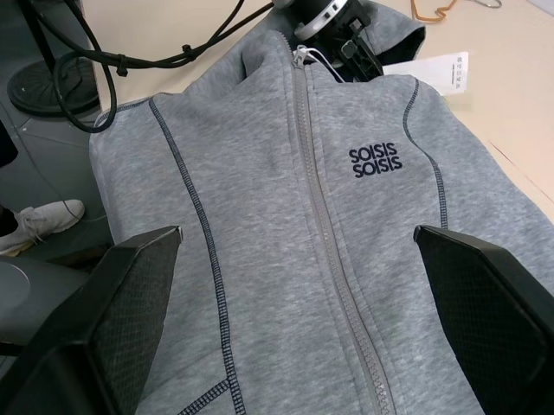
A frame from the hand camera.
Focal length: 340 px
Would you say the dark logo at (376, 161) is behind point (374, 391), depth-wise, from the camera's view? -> Yes
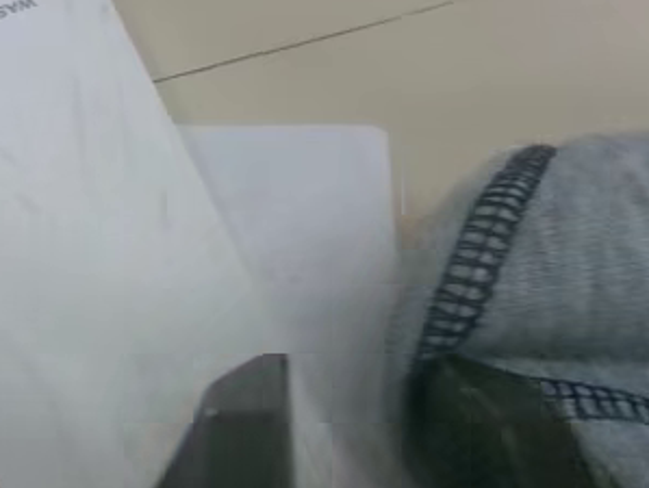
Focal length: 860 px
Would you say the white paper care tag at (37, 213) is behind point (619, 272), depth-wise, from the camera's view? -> Yes
